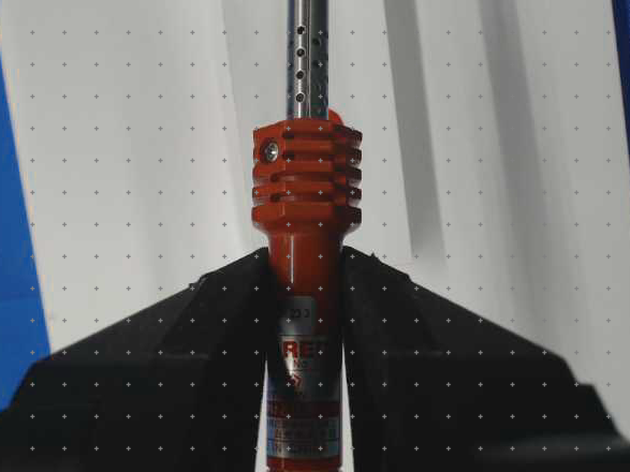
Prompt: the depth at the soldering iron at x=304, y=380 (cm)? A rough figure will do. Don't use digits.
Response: fourteen centimetres

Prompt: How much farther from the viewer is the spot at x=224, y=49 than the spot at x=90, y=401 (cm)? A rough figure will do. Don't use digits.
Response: eighteen centimetres

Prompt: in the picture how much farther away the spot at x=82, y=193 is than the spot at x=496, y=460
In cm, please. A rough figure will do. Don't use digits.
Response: nineteen centimetres

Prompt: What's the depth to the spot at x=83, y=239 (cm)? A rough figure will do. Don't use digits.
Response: twenty-six centimetres

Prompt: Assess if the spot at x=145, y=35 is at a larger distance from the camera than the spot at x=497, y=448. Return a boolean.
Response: true

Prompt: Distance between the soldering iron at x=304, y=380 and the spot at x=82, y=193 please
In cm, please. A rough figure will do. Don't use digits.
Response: fifteen centimetres

